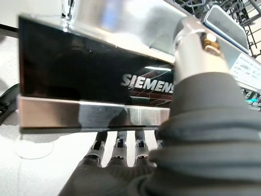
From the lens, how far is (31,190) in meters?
0.466

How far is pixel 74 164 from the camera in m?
0.548

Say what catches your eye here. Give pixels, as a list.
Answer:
- open dishwasher door (94, 77)
